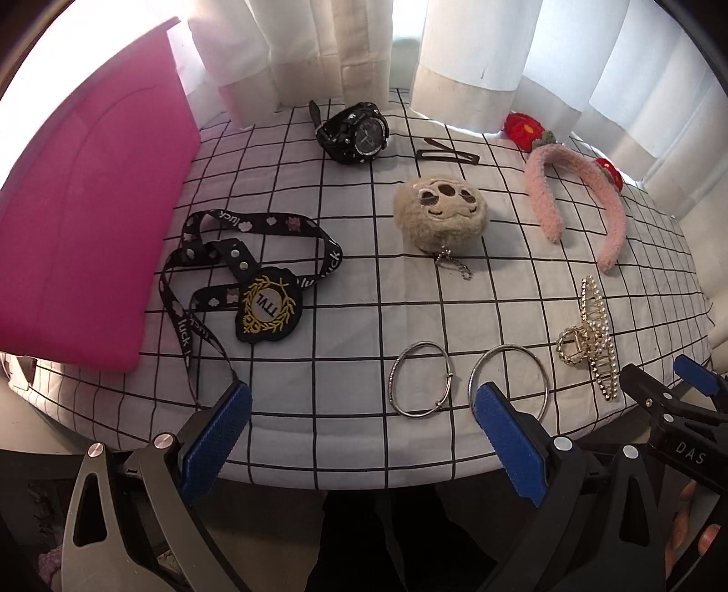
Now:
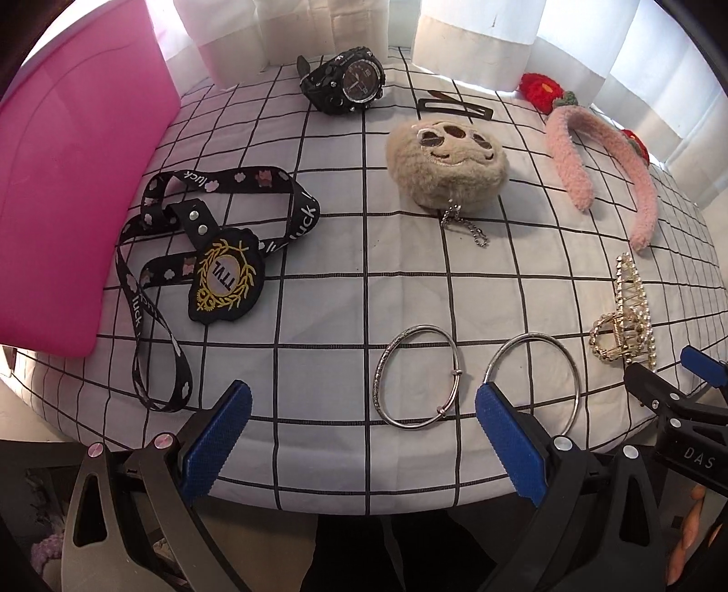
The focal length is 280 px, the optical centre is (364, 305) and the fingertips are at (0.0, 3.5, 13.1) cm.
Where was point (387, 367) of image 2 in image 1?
[397, 373]
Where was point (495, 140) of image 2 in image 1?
[479, 193]
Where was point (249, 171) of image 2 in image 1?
[279, 217]
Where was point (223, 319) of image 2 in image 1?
[268, 340]
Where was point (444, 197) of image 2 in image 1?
[438, 244]
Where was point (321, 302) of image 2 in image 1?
[346, 325]
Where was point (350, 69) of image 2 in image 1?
[361, 127]
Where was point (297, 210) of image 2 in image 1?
[327, 255]
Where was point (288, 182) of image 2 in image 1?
[315, 229]
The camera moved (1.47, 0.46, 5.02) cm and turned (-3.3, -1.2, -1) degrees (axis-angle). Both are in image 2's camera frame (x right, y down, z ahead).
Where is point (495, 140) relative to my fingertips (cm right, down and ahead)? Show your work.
In image 1: (479, 193)
Lens distortion: too large to triangulate
Depth ≈ 13.8 cm
Right of the camera ≈ 8.2 cm
Down from the camera ≈ -10.3 cm
Offset = (right, down, depth) − fingertips = (8.2, -10.3, 13.8) − (0.0, 3.5, 13.1) = (8.2, -13.8, 0.7) cm
If I closed now, would that point be between the fingertips? no
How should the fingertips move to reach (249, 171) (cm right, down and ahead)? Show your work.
In image 1: (279, 217)
Lens distortion: too large to triangulate
Depth ≈ 16.6 cm
Right of the camera ≈ -7.9 cm
Down from the camera ≈ -9.2 cm
Offset = (right, down, depth) − fingertips = (-7.9, -9.2, 16.6) − (0.0, 3.5, 13.1) = (-7.9, -12.7, 3.5) cm
If I closed now, would that point be between the fingertips? no
